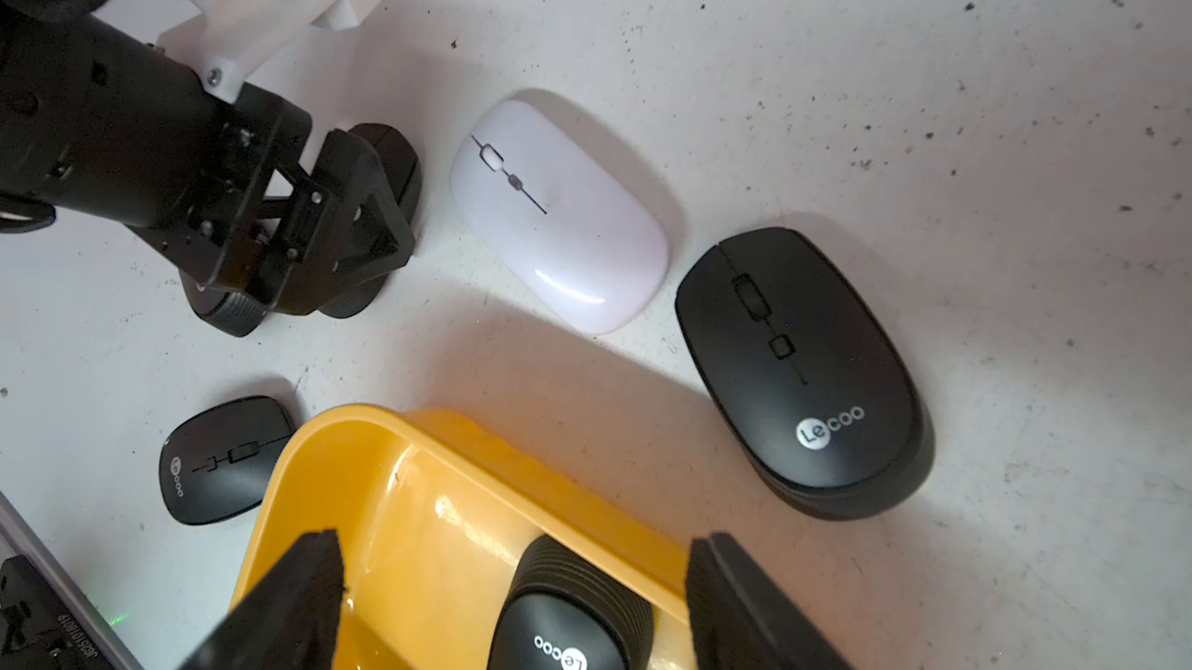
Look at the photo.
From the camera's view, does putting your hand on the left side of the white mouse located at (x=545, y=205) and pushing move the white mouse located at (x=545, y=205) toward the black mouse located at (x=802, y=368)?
Yes.
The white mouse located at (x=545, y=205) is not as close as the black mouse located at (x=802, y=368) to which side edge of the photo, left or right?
Right.
